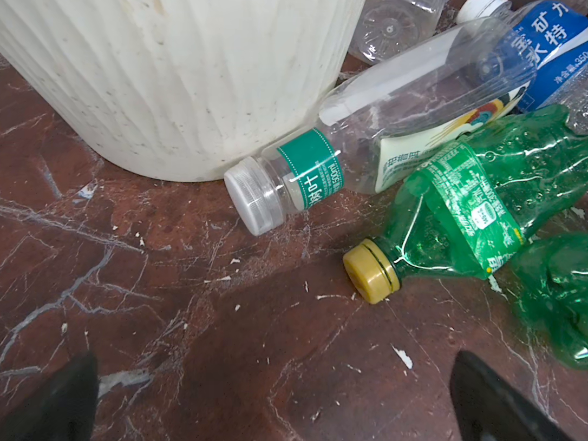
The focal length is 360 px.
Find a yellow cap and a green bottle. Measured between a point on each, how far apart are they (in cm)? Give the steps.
Yellow cap: pixel (370, 271), depth ≈ 19.5 cm
Green bottle: pixel (515, 172), depth ≈ 21.0 cm
Offset in the image plane ≈ 10.0 cm
Depth offset = 21.0 - 19.5 = 1.5 cm
Distance = sqrt(offset in the image plane^2 + depth offset^2) = sqrt(10.0^2 + 1.5^2) = 10.1 cm
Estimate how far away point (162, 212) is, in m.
0.238
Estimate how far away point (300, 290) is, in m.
0.218
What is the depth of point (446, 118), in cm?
21.3
